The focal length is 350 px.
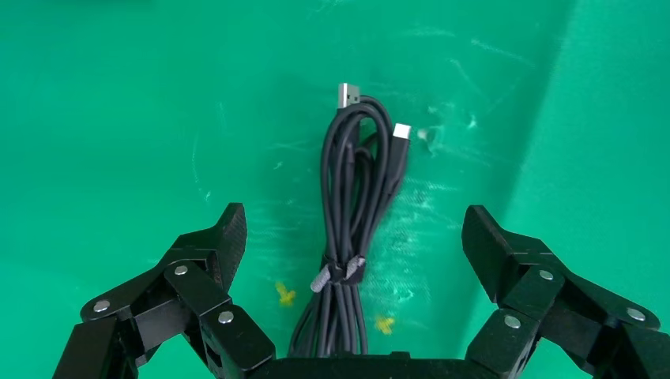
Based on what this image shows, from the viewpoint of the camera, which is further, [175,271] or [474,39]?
[474,39]

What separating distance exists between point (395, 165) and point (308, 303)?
0.325 ft

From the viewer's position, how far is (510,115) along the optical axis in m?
0.189

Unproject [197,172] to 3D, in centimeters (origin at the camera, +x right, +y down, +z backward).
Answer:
(-8.4, -1.3, -20.9)

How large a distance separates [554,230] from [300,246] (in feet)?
0.483

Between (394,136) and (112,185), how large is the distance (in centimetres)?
17.6

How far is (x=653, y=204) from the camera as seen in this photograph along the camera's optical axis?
18.8 cm

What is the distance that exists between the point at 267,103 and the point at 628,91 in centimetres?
19.7

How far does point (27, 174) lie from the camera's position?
0.219 m

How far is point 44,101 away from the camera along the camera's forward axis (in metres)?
0.212

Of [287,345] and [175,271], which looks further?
[287,345]

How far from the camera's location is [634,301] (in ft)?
0.641

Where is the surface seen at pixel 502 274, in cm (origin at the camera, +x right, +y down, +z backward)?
(5.9, 2.9, -12.2)

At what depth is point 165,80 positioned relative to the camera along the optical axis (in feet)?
0.667

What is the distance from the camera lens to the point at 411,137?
19.6cm

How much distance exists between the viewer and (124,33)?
20.2cm
